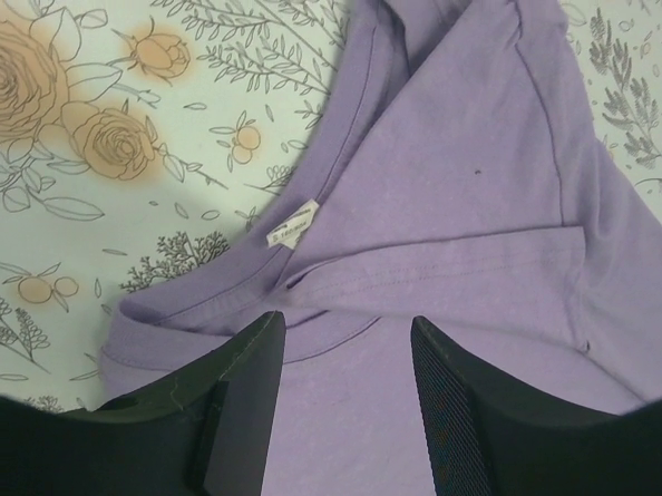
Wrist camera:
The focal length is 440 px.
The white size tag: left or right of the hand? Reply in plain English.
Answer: Hmm, left.
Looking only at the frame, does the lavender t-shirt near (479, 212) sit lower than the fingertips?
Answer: No.
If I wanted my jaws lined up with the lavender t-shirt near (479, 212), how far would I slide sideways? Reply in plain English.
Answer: Maybe 2.9 inches to the right.
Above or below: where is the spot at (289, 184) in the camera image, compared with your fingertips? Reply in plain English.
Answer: The spot at (289, 184) appears above the fingertips in the camera image.
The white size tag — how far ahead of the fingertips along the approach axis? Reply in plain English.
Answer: Around 2.1 inches to go.
